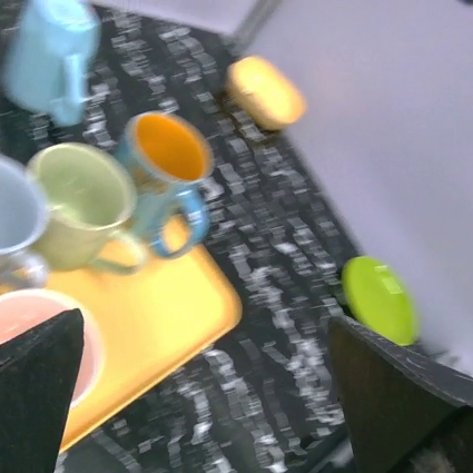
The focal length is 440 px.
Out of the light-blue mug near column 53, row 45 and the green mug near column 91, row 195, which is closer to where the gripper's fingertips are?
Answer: The green mug.
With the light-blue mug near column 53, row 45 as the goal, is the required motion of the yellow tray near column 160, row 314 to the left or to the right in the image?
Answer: Left.
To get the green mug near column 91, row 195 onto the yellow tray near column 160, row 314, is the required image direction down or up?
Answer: Down.
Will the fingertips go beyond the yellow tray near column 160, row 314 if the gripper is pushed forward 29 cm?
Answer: Yes.
